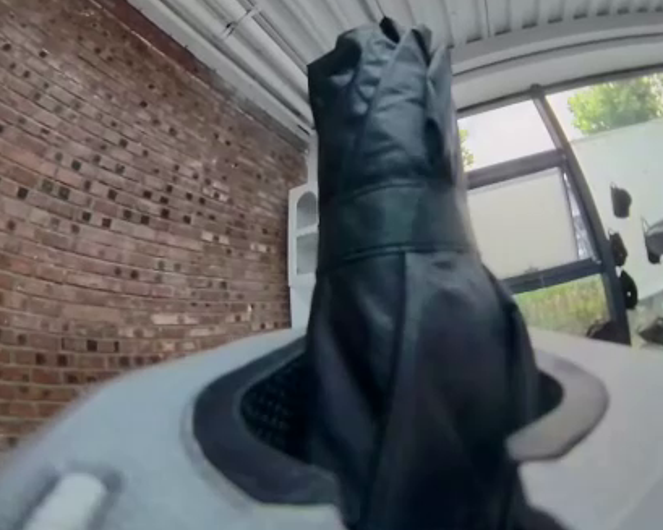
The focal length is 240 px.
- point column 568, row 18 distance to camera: 0.61m.
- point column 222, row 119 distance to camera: 1.29m.
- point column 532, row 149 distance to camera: 1.24m.
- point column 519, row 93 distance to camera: 1.21m.
